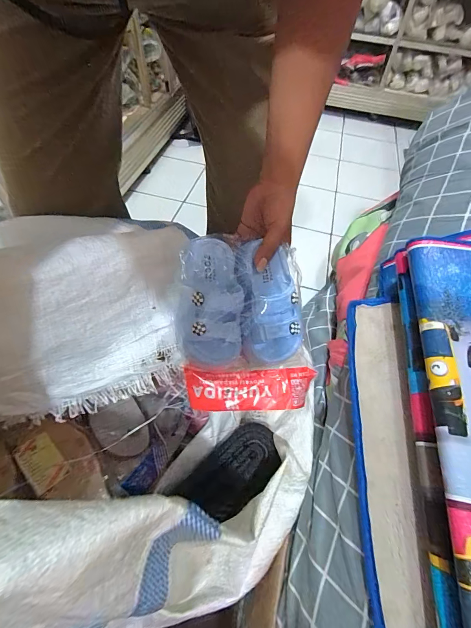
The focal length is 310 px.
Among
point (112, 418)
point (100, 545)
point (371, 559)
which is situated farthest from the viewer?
point (112, 418)

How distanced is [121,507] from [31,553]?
0.061m

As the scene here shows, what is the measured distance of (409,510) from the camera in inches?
10.98

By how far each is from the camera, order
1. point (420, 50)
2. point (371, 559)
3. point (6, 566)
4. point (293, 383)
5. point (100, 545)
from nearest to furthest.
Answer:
1. point (6, 566)
2. point (100, 545)
3. point (371, 559)
4. point (293, 383)
5. point (420, 50)

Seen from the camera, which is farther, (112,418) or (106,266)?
(112,418)

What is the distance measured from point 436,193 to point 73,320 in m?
0.531

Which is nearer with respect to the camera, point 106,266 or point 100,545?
point 100,545

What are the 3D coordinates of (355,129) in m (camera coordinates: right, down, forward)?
(0.704, -1.089, 1.774)

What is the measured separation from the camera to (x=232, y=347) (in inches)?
14.48

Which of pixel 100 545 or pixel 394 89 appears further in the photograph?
pixel 394 89

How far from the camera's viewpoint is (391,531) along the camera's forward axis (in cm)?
27.8

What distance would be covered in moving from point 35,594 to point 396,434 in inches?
12.60

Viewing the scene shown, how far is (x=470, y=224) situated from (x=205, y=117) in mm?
392

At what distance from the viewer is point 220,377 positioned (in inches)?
14.95

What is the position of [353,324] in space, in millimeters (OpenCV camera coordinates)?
(145, 11, 378)

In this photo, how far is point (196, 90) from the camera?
1.427ft

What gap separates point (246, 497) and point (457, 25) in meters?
2.216

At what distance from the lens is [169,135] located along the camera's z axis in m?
1.438

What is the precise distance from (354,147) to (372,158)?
0.134 m

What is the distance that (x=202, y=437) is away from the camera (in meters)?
0.496

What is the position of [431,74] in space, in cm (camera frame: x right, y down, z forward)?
(104.6, -128.2, 159.4)

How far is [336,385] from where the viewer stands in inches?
17.07

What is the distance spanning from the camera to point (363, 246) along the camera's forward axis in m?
0.566
